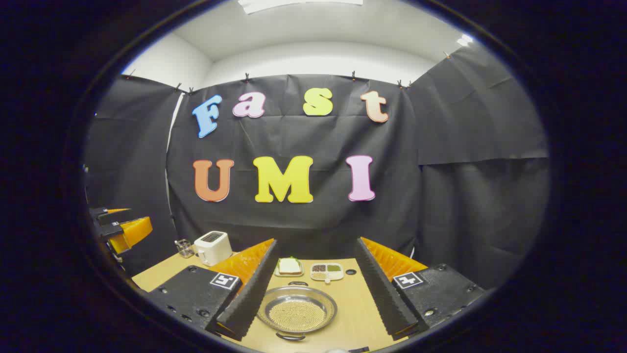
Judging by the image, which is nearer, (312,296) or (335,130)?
(312,296)

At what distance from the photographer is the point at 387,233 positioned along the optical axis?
3.041 ft

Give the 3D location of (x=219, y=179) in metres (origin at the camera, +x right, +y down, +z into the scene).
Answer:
(-0.588, -0.010, 0.849)

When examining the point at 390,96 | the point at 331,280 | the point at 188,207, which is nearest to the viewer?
the point at 331,280

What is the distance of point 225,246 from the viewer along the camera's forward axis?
0.713 metres

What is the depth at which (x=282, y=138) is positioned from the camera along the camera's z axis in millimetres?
923

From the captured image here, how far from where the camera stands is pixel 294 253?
0.910 meters

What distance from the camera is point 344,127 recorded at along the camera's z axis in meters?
0.932

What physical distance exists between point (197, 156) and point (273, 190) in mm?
588

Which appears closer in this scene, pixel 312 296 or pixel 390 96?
pixel 312 296

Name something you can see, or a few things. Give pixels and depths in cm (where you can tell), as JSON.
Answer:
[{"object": "small glass", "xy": [184, 248]}, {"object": "shallow steel pot", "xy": [297, 311]}, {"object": "wooden table", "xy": [350, 306]}, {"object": "white toaster", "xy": [212, 246], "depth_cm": 57.8}, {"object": "sandwich", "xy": [290, 266], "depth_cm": 66.2}, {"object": "divided dish", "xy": [327, 271], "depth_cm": 65.8}]

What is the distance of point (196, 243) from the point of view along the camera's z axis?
1.757 ft

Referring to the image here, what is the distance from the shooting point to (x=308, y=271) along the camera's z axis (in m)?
0.671

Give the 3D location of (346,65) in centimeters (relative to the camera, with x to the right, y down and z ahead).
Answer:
(26.1, -108.1, 95.9)

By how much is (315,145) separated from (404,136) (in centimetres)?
63.8

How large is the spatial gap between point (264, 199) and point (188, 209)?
1.847 feet

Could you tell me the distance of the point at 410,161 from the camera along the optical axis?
0.934 metres

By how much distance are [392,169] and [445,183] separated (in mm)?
369
